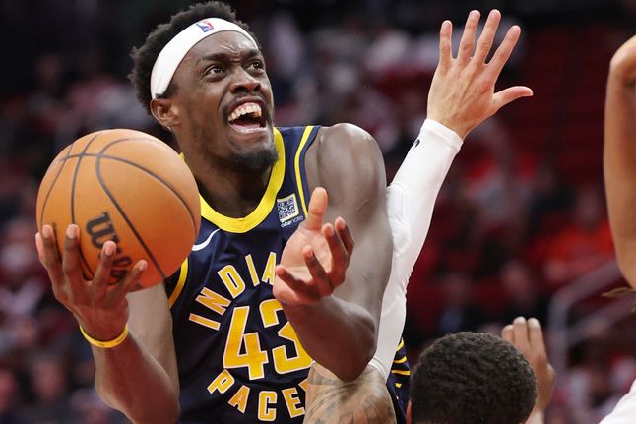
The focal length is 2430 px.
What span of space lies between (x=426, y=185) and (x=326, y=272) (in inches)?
81.6

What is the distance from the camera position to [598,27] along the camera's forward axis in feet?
92.0

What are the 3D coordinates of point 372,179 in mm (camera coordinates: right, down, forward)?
(175, -104, 7770)

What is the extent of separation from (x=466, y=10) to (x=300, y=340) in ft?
72.5

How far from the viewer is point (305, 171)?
8259mm

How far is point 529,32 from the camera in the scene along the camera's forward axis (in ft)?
95.5

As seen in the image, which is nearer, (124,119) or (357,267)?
(357,267)

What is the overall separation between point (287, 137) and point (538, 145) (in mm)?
17855

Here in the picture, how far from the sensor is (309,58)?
29.0m

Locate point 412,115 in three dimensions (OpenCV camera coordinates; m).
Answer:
(0.95, -0.97, 24.50)

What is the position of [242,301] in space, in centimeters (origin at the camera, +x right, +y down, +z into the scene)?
(-24, 29, 789)

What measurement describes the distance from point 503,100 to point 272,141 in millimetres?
801

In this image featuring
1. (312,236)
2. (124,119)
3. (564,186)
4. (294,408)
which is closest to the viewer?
(312,236)

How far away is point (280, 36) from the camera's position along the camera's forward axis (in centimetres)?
2859

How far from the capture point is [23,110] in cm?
2886

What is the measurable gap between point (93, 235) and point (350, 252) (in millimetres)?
681

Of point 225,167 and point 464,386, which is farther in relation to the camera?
point 225,167

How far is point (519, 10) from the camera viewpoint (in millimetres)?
29163

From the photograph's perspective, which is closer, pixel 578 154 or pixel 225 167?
pixel 225 167

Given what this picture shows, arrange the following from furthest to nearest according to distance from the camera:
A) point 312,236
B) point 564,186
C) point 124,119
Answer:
1. point 124,119
2. point 564,186
3. point 312,236

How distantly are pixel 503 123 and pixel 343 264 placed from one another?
20360mm

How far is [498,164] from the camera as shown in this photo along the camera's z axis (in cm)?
2351

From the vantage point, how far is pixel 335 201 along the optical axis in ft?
25.4
